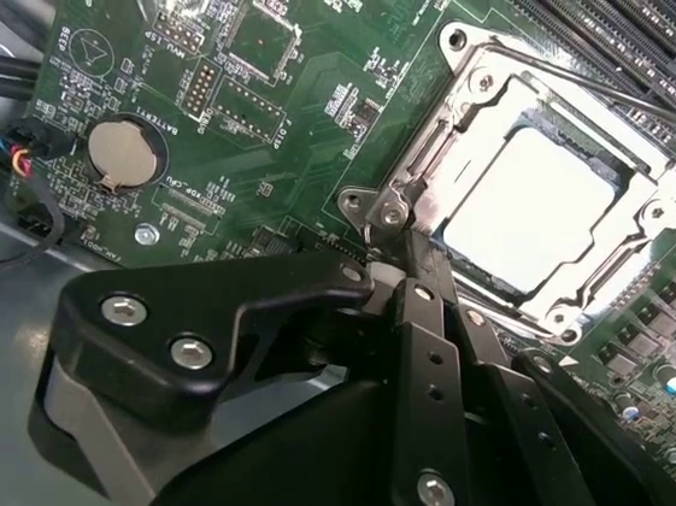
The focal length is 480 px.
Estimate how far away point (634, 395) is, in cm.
19.4
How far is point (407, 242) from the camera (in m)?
0.147
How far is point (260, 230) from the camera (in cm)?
16.0
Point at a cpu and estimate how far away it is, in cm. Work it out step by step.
Pixel: (536, 211)
Opposite edges: (490, 271), (576, 155)
Size in the image = sqrt((576 - 490)^2 + (271 - 155)^2) = 144 px
Actual size ≈ 4.4 cm
Distance = focal length * actual size / size in the image = 480 * 4.4 / 144 = 14.7 cm
